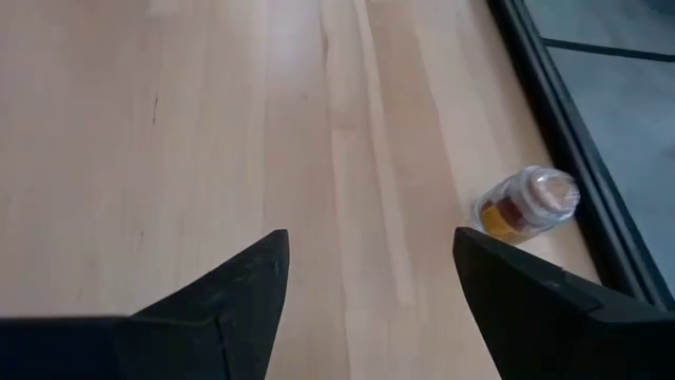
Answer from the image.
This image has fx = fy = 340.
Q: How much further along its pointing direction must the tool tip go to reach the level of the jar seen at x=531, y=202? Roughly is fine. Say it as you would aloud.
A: ten centimetres
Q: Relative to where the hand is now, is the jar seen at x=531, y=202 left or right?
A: right
